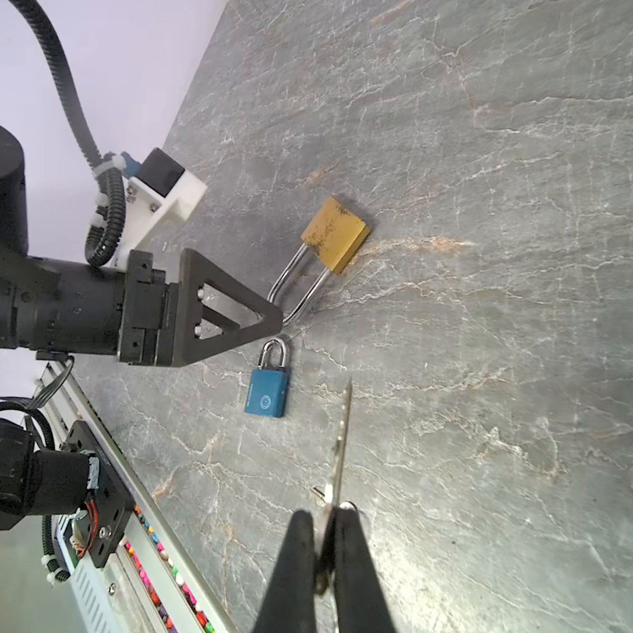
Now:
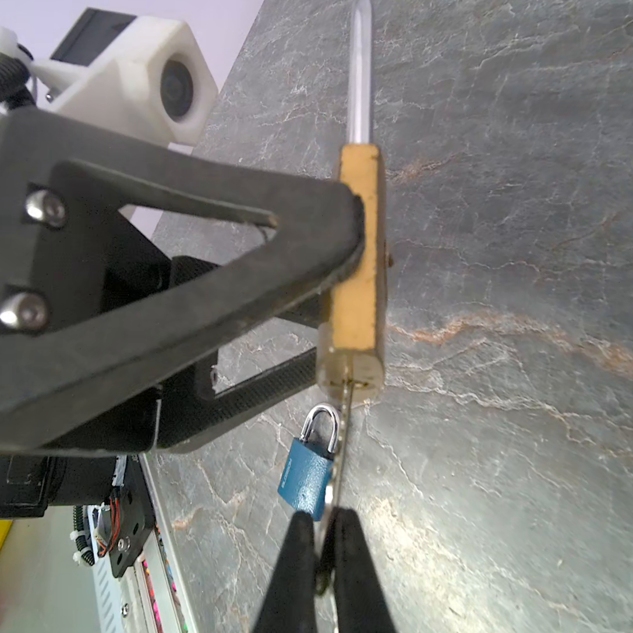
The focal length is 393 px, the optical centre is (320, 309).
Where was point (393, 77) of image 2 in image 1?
[296, 120]
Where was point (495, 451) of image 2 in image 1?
[385, 321]
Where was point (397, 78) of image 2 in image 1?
[299, 120]
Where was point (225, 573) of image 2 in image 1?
[206, 503]
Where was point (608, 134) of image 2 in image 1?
[421, 130]
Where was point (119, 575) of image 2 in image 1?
[102, 564]
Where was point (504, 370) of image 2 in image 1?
[384, 273]
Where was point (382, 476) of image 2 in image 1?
[319, 369]
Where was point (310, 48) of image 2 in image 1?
[233, 111]
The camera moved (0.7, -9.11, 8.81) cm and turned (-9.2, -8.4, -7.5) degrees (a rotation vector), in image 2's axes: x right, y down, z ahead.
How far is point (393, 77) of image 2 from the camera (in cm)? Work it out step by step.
Match in image 1: (296, 120)
Lens distortion: small, but non-square pixels can throw off triangulation
Depth: about 31.1 cm
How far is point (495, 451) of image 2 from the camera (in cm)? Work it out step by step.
Match in image 1: (385, 321)
Lens distortion: small, but non-square pixels can throw off triangulation
Depth: about 18.5 cm
